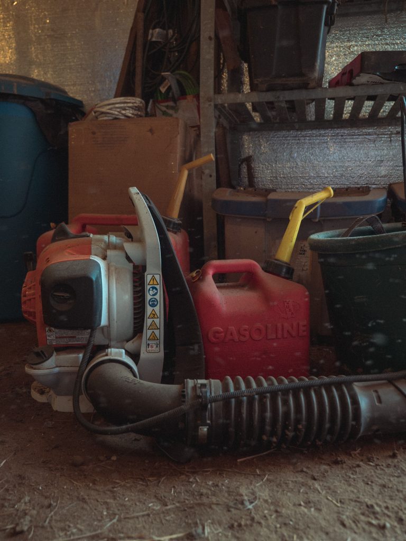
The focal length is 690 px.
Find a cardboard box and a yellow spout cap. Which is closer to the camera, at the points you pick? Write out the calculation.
Cardboard box: at (125, 163), depth ~ 203.5 cm
Yellow spout cap: at (296, 221), depth ~ 163.9 cm
Comparison: 163.9 < 203.5
Answer: yellow spout cap
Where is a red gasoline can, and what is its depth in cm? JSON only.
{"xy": [251, 322], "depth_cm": 151.4}
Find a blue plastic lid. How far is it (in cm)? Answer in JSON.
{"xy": [289, 199], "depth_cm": 181.7}
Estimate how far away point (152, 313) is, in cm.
147.3
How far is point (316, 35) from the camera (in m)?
1.793
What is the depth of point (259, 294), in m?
1.548
